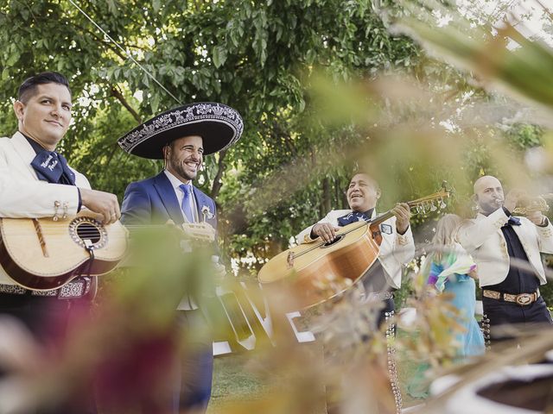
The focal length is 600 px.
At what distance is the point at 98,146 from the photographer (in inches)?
222

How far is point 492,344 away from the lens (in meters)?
0.34

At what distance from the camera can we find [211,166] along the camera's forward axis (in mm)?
3309

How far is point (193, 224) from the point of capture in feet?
1.08

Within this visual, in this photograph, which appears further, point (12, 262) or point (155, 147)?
point (155, 147)

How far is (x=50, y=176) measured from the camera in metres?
2.02

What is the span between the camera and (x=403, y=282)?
1.58 feet

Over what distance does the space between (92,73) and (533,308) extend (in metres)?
3.46

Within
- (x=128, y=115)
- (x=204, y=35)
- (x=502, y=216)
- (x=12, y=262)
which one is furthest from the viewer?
(x=128, y=115)

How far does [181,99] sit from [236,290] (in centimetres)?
441

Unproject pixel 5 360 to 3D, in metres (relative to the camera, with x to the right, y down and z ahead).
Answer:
(-0.11, 0.06, 0.24)

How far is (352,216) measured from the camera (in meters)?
3.42

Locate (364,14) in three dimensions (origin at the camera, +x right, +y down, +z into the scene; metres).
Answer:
(0.22, -0.48, 1.50)

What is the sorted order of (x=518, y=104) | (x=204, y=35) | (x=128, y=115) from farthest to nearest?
(x=128, y=115) > (x=204, y=35) > (x=518, y=104)

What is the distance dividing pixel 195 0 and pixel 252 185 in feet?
12.6

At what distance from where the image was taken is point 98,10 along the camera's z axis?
534 cm

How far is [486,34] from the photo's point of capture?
13.1 inches

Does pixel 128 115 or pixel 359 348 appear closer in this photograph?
pixel 359 348

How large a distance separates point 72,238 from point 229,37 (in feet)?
7.75

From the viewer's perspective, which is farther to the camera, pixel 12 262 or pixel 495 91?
pixel 12 262

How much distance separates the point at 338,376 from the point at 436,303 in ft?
0.24

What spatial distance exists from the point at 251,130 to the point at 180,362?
63.4 inches

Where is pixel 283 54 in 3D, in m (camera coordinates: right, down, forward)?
(0.04, -0.74, 2.92)
